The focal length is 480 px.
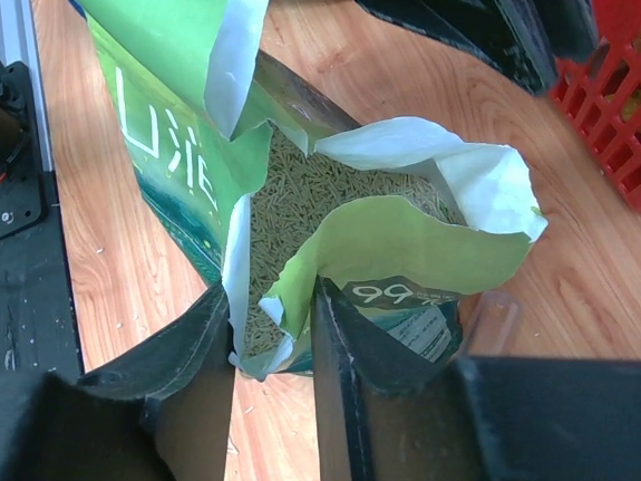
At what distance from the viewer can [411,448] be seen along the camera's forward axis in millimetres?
49

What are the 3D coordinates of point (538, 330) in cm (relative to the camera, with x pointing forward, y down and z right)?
(31.8, 5.7, 13.7)

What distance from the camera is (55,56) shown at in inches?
19.15

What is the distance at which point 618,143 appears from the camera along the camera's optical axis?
28.7 centimetres

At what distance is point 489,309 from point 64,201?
376 mm

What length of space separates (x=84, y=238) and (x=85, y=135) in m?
0.108

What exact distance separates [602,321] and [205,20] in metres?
0.312

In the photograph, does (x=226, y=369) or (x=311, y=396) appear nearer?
(x=226, y=369)

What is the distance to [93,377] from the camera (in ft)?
0.234

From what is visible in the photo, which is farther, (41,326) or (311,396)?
(41,326)

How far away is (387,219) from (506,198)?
0.029 metres

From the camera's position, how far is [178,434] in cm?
6.5

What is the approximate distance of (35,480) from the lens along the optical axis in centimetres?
3.3

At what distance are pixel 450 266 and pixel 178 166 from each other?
13.4 cm

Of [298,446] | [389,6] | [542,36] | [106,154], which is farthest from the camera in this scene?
[106,154]

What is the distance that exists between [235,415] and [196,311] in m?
0.258

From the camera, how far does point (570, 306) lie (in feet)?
1.042

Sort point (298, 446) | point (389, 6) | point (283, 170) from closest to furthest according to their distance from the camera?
point (283, 170) < point (389, 6) < point (298, 446)

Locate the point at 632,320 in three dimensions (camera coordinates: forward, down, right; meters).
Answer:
(0.308, 0.048, 0.188)

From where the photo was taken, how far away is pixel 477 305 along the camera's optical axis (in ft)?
1.079

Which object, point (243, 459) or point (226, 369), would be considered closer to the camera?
point (226, 369)

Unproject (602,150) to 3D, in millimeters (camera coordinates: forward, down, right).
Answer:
(316, -57, 176)

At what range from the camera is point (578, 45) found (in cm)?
17.0
